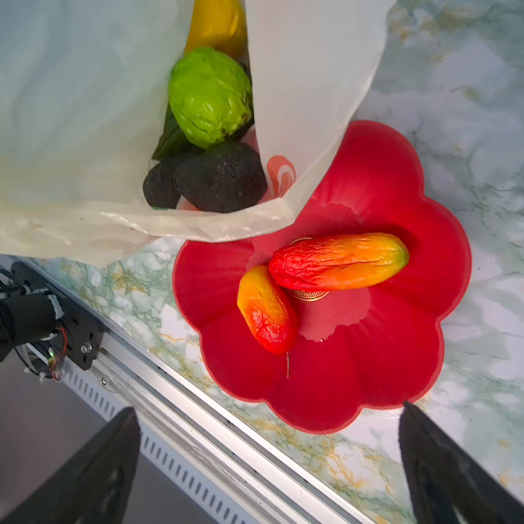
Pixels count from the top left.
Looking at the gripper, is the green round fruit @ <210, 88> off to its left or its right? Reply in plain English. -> My answer: left.
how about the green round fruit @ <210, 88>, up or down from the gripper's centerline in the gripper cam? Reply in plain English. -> The answer is up.
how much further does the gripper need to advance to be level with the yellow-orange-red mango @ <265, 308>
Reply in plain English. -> About 0.159 meters.
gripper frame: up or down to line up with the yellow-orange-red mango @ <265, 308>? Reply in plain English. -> It's down.
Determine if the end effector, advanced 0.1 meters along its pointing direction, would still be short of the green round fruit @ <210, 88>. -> yes
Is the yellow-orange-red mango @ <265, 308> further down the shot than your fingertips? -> No.
